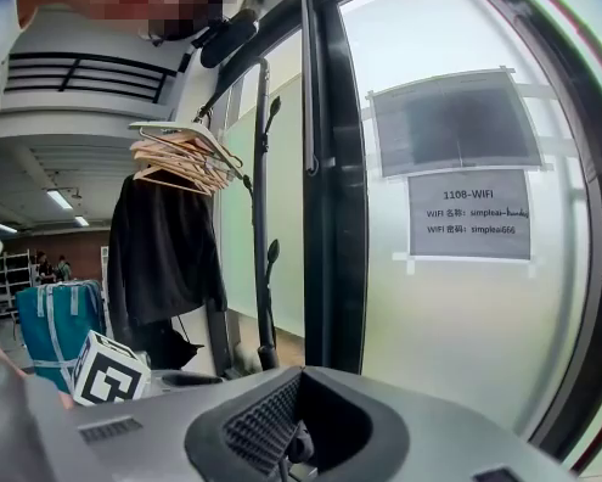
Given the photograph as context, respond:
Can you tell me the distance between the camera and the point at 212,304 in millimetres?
932

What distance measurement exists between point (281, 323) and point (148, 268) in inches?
23.78

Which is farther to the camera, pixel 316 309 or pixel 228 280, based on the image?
pixel 228 280

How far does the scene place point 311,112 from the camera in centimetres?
56.5

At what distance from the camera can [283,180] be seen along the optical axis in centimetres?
76.5

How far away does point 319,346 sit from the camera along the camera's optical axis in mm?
509

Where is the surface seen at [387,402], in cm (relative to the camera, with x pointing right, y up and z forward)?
(3.6, -6.5, 5.4)

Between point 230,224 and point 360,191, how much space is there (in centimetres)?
80.0

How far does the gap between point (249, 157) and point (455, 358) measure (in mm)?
1182

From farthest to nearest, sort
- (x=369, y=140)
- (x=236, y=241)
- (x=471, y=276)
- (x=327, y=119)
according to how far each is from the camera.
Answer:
(x=236, y=241) > (x=327, y=119) > (x=369, y=140) > (x=471, y=276)

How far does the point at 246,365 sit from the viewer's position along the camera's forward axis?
3.861 feet

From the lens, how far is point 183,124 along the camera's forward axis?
49.7cm

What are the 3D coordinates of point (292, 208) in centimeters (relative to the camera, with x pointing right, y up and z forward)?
(-3.3, 12.7, 72.5)

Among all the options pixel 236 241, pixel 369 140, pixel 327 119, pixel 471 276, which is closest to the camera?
pixel 471 276

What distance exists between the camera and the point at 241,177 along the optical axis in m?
0.72

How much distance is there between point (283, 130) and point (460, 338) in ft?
3.23

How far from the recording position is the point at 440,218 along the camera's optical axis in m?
0.38

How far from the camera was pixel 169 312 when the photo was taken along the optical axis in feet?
2.15

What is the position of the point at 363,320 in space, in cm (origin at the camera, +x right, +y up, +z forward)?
(18.3, -23.0, 48.6)

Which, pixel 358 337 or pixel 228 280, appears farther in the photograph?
pixel 228 280

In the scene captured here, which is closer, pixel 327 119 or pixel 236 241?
pixel 327 119

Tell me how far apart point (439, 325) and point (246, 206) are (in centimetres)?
95.3

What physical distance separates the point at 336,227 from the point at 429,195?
10.68 inches
